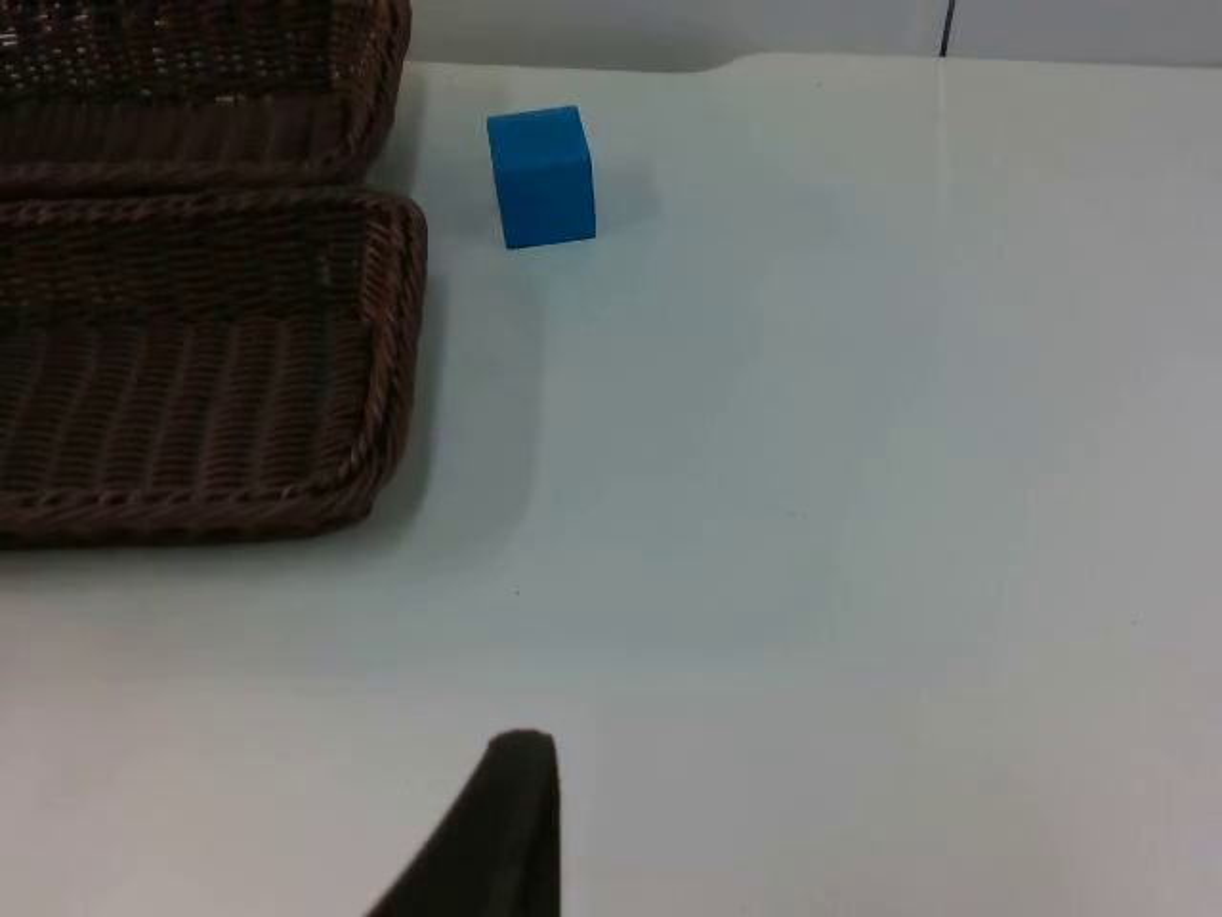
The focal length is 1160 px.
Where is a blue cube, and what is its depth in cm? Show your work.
Position in the image: (541, 176)
Endpoints: (535, 112), (553, 242)
Size in the image = sqrt((553 - 535)^2 + (242 - 112)^2) = 131 px
Real size: about 6.6 cm
Distance = focal length * real size / size in the image = 1160 * 6.6 / 131 = 58.4 cm
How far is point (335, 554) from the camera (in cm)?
48.9
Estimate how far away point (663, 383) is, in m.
0.548
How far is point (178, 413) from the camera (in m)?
0.529
